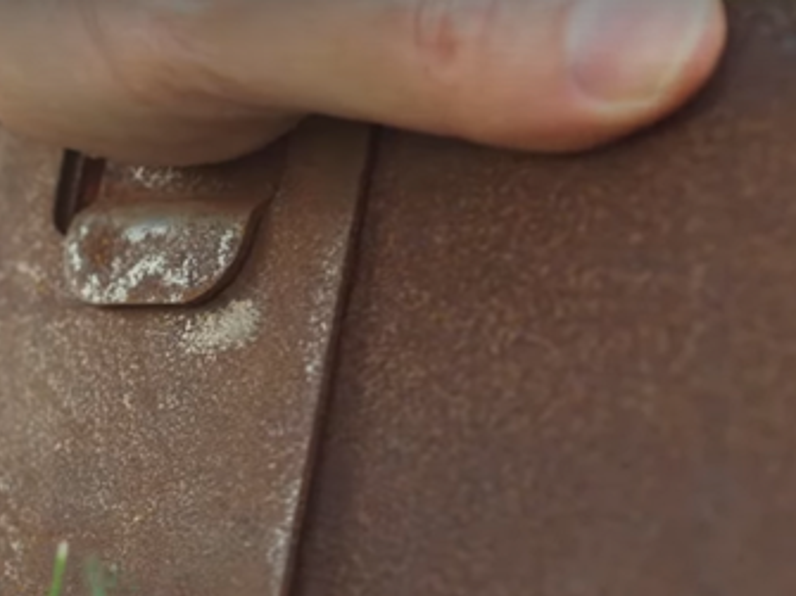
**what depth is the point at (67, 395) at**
38.5 cm

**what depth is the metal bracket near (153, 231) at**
37.8 cm

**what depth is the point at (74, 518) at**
37.9 cm

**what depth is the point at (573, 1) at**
32.1 cm

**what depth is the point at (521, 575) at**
33.5 cm

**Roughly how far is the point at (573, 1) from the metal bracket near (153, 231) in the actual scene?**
7.4 cm

